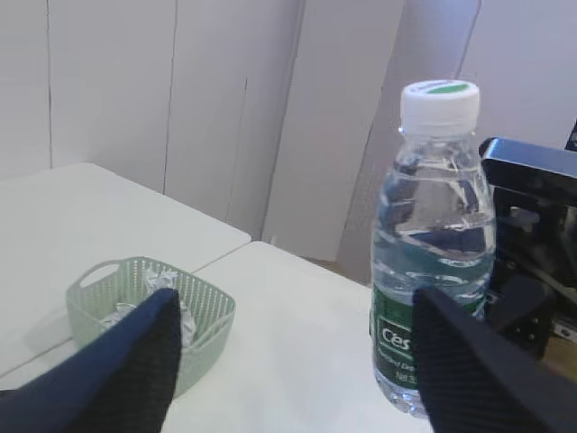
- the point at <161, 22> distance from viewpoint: 135.0cm
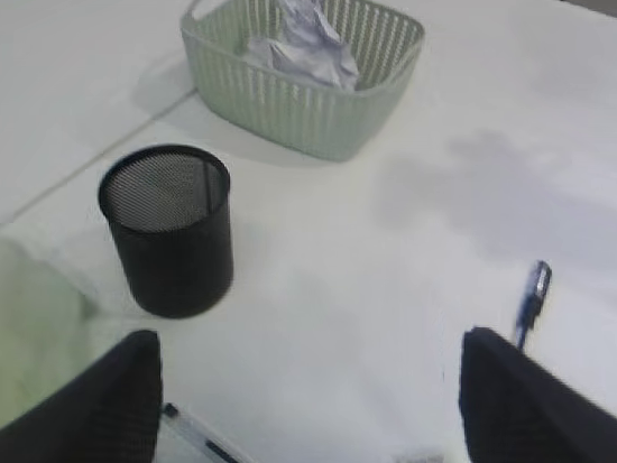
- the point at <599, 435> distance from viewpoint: 7.9cm
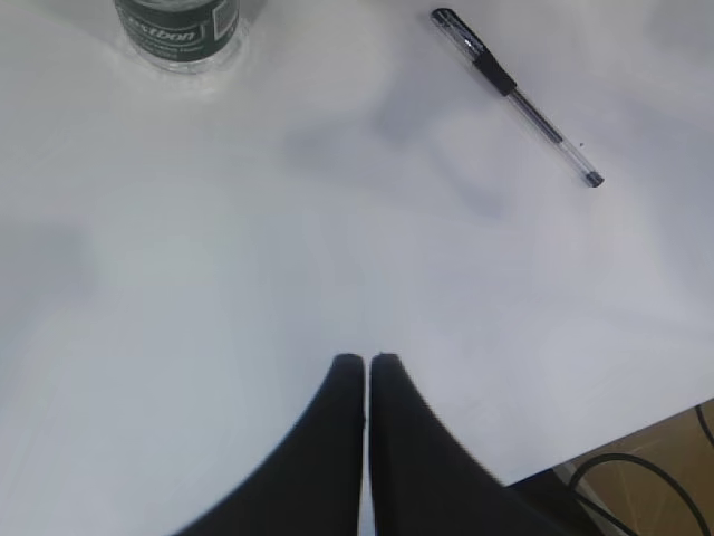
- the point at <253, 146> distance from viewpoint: 31.1cm
